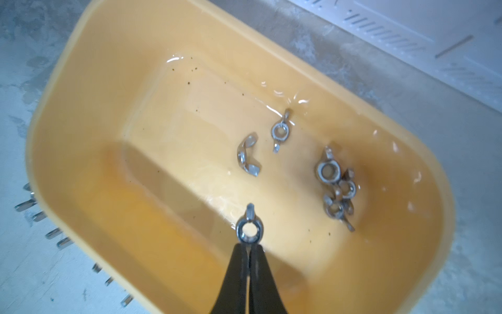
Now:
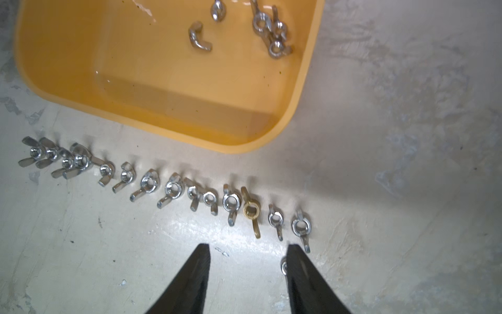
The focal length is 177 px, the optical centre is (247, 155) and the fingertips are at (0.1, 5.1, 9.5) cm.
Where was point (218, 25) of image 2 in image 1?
[275, 146]
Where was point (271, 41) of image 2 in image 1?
[331, 196]
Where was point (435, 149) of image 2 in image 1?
out of view
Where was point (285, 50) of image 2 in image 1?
[344, 219]
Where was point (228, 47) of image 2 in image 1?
[279, 178]
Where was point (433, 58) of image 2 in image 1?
out of view
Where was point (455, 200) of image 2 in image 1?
out of view
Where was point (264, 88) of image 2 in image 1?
[305, 243]
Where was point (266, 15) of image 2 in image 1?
[336, 165]
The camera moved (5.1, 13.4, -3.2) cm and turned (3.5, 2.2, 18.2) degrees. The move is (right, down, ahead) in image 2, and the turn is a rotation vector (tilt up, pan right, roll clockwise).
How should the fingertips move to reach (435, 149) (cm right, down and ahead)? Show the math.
Match in image 1: out of view, so can't triangulate
Estimated depth ≈ 17.8 cm
Right of the camera = (x - centre x) * depth / focal length = (435 - 247) * 17.8 / 177 = 18.9 cm
Down from the camera = (y - centre y) * depth / focal length = (149 - 155) * 17.8 / 177 = -0.6 cm
Offset = (right, down, depth) - fingertips = (18.9, -0.6, 17.8) - (0.1, 5.1, 9.5) = (18.8, -5.7, 8.3) cm
Between the fingers? no
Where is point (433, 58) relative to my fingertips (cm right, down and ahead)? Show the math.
Match in image 1: out of view, so can't triangulate
Estimated depth ≈ 17.8 cm
Right of the camera ≈ 18.7 cm
Down from the camera ≈ -9.1 cm
Offset = (right, down, depth) - fingertips = (18.7, -9.1, 17.8) - (0.1, 5.1, 9.5) = (18.6, -14.2, 8.3) cm
Between the fingers? no
